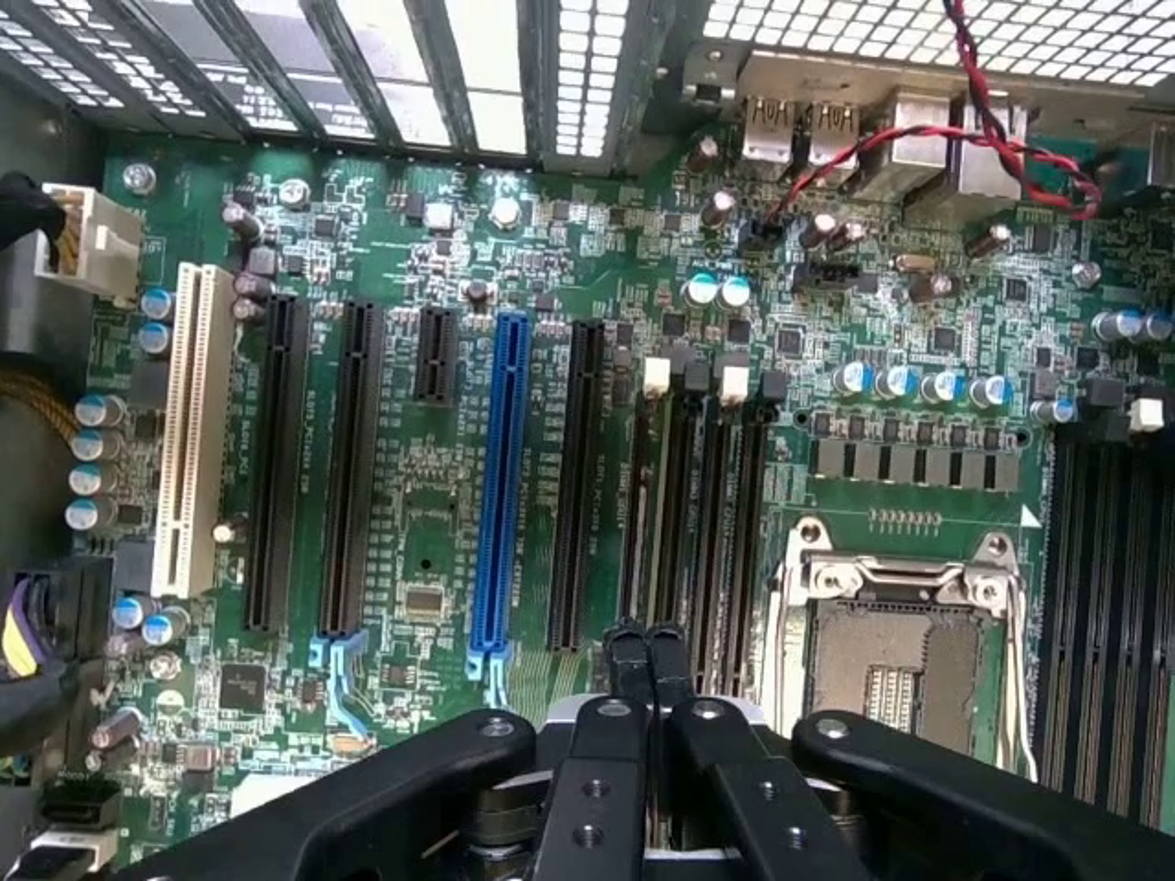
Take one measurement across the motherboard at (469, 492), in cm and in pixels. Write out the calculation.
True size ~ 27.3 cm
Edges: (81, 499), (1048, 484)
Size in the image = sqrt((1048 - 81)**2 + (499 - 484)**2) = 967 px
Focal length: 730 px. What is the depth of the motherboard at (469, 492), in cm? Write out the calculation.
Depth = focal length * true size / size in the image = 730 * 27.3 / 967 = 20.6 cm
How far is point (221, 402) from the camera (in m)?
0.19
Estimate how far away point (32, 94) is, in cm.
17.8
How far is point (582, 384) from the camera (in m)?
0.20
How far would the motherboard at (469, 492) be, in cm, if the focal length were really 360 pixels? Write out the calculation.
Depth = focal length * true size / size in the image = 360 * 27.3 / 967 = 10.2 cm
